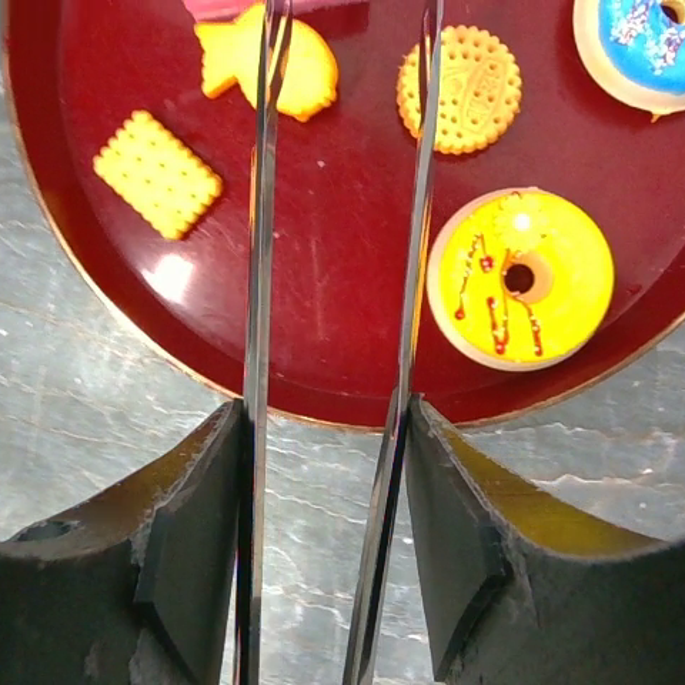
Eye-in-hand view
(1) Would a gripper starting at the right edge of the image have less or more risk of hitting the yellow donut than one at the left edge?
a) less
b) more
Solution: b
(2) If the orange biscuit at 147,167 were moved to the opposite side of the gripper, would it then be to the right of the gripper from the camera's view?
a) no
b) yes
Solution: b
(3) Looking at the front of a transparency of this image, is the yellow donut on the left or right of the orange biscuit?
a) left
b) right
Solution: b
(4) If I poke the red plate at 674,179 on its left side, will it slide toward the centre of the photo?
a) yes
b) no
Solution: b
